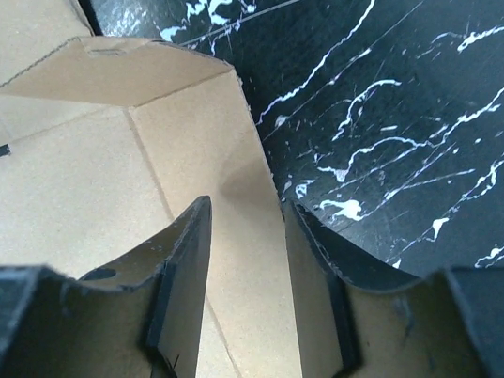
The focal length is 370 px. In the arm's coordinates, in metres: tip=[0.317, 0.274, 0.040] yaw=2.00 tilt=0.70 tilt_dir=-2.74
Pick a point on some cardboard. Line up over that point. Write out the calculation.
Cardboard: pixel (123, 129)
Spot straight below the gripper: (246, 188)
Error right in the picture ~ -0.056 m
Error up in the picture ~ 0.028 m
Picture right, in the arm's axes = (cos(yaw), sin(yaw)) = (cos(2.00), sin(2.00)) = (-0.416, 0.909)
Picture up, in the arm's axes = (-sin(yaw), cos(yaw)) = (-0.909, -0.416)
Move = error right * picture right + error up * picture up = -0.056 * (-0.416, 0.909) + 0.028 * (-0.909, -0.416) = (-0.002, -0.063) m
Target = tip + move = (0.317, 0.274) + (-0.002, -0.063) = (0.315, 0.211) m
Length of the move = sqrt((-0.002)**2 + (-0.063)**2) = 0.063 m
Lined up to begin with (within 0.02 m)? 0.063 >= 0.02, so no
